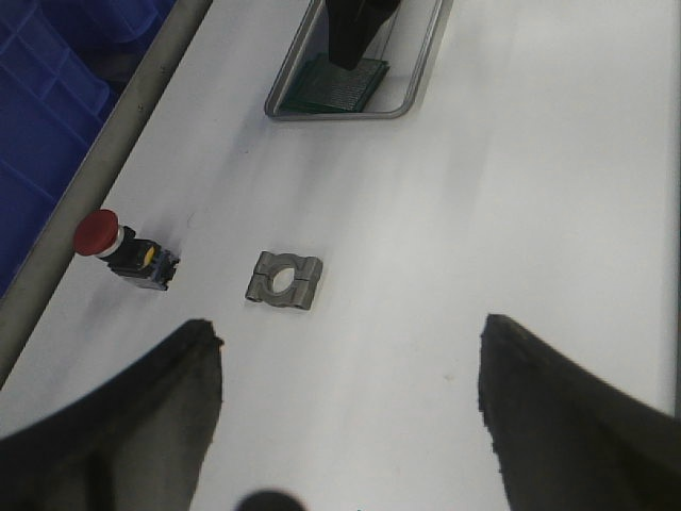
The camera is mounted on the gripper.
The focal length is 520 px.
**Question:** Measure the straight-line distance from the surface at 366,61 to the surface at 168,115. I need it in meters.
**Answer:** 0.224 meters

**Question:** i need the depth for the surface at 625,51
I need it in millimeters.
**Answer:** 373 millimeters

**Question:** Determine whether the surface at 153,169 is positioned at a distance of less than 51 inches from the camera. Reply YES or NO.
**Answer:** YES

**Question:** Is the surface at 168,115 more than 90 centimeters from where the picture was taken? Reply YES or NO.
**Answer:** NO

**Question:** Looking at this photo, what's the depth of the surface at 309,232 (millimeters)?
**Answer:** 404 millimeters

